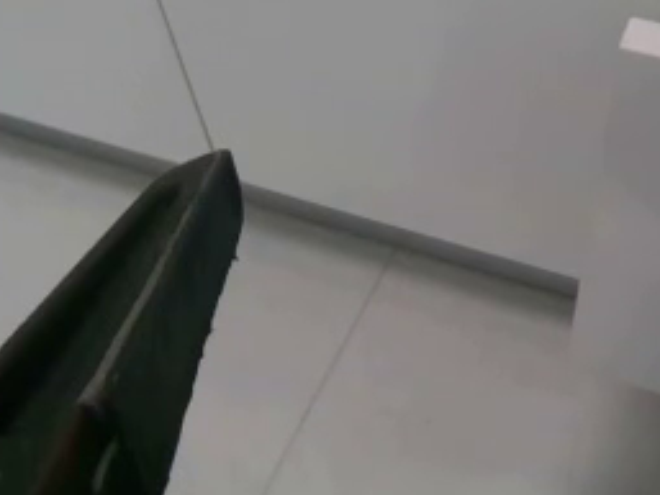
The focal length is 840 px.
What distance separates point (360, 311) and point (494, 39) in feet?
1.184

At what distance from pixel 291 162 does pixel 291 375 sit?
20.1cm

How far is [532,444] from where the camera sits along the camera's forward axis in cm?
73.9

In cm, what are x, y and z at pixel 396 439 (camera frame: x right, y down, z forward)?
(5.9, 16.9, 76.3)

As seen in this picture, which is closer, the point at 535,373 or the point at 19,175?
the point at 535,373

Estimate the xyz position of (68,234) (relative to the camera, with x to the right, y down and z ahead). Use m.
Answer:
(-0.267, -0.016, 0.948)

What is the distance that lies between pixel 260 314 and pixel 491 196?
0.944 ft

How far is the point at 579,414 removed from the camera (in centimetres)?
74.3

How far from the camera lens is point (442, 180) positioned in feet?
2.257

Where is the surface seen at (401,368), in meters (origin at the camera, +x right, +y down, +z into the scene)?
(0.066, 0.111, 0.802)

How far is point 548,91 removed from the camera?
1.858 ft

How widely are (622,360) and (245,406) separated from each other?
0.468 m

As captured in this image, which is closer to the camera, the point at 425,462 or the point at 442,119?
the point at 442,119

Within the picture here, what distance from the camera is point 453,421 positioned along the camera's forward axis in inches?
30.06

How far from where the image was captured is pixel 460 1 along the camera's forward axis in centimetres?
54.4

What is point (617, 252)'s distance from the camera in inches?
13.49

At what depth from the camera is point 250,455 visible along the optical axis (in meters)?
0.780

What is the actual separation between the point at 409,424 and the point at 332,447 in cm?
7.0

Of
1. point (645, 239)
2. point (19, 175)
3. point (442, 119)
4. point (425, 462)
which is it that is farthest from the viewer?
point (19, 175)

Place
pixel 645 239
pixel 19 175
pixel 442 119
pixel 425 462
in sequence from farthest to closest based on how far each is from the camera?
pixel 19 175, pixel 425 462, pixel 442 119, pixel 645 239

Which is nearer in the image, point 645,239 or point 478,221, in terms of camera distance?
point 645,239

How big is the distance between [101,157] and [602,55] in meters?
0.626

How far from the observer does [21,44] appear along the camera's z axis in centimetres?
80.4
